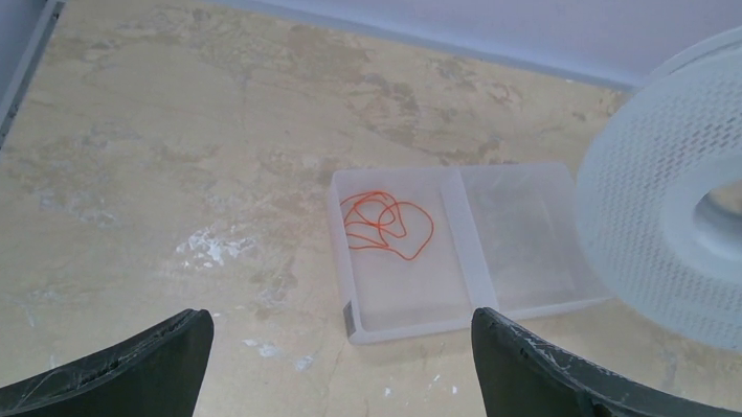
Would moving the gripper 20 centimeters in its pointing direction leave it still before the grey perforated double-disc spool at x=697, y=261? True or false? false
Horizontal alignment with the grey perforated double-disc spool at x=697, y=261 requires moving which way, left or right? right
